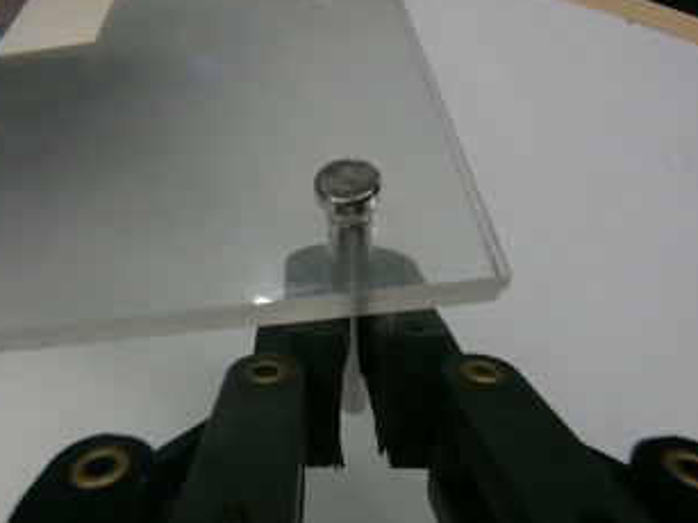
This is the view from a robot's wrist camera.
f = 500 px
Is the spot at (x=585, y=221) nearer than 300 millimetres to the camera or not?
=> Yes.
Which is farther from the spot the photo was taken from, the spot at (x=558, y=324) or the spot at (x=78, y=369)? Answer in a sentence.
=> The spot at (x=558, y=324) is the more distant one.
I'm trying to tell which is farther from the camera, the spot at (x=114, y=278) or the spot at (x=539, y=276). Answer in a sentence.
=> The more distant is the spot at (x=539, y=276).
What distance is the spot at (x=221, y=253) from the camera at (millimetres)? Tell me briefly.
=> 133 millimetres from the camera.
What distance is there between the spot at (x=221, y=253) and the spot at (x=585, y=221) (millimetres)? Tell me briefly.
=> Approximately 132 millimetres.
